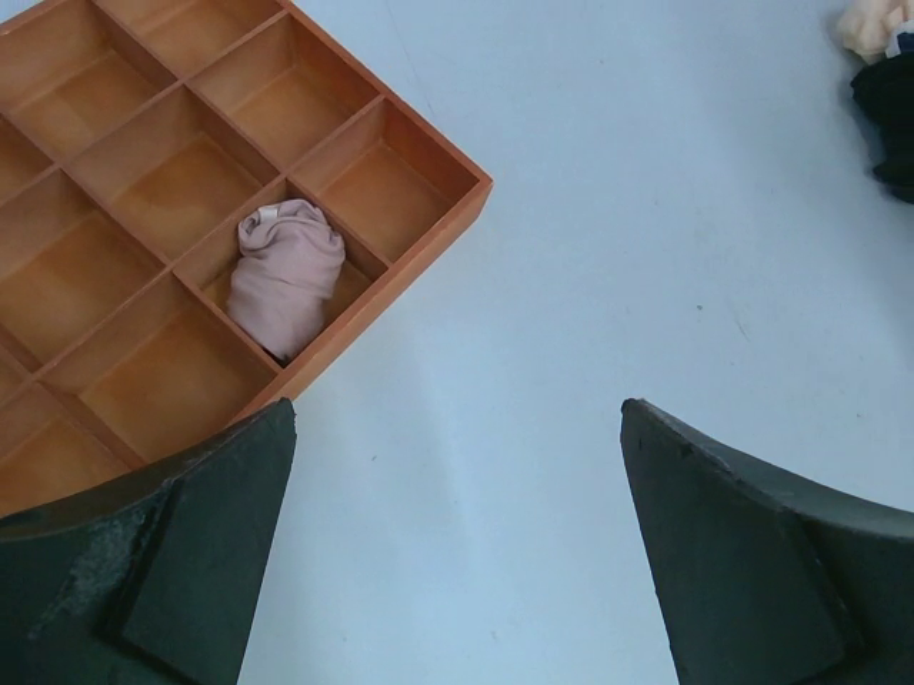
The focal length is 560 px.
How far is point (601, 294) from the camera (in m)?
0.397
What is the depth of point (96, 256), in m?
0.334
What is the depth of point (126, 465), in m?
0.285
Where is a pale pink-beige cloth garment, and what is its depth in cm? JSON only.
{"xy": [287, 271], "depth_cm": 31.3}
